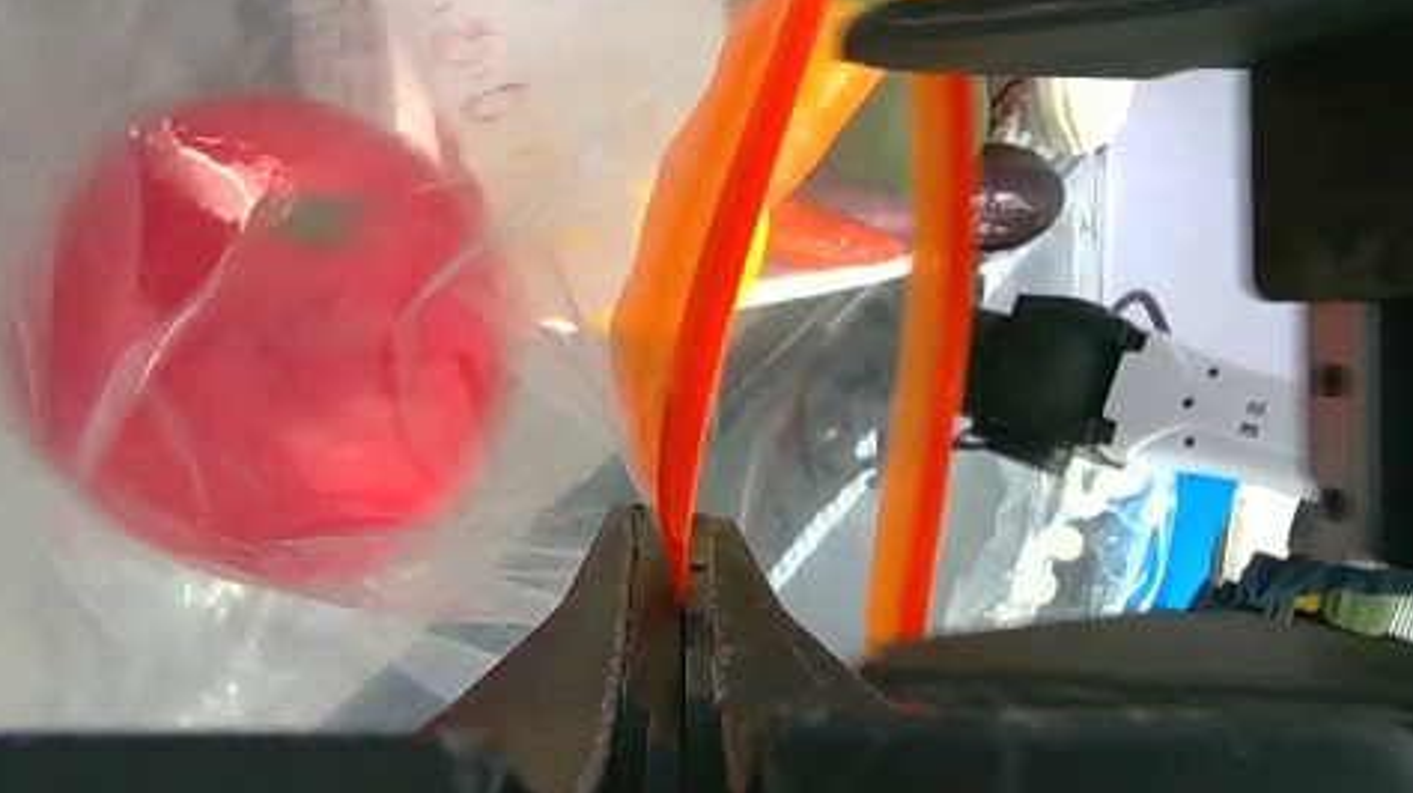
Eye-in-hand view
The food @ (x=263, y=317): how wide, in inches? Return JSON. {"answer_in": 5.7}
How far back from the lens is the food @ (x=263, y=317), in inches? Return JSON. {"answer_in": 13.2}
